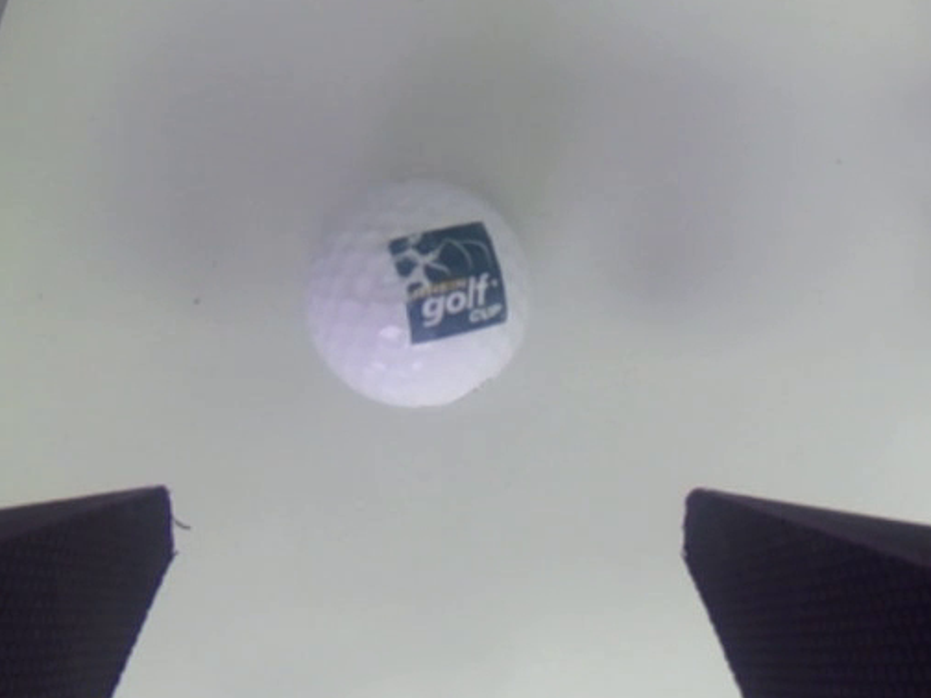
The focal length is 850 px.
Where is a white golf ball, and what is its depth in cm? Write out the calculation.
Position in the image: (418, 276)
Edge pixels: (336, 375), (501, 222)
Size in the image = sqrt((501 - 336)^2 + (375 - 222)^2) = 225 px
Real size ≈ 4.0 cm
Distance from the camera = focal length * real size / size in the image = 850 * 4.0 / 225 = 15.1 cm
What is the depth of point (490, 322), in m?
0.15
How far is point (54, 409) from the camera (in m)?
0.19
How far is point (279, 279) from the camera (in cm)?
18.8
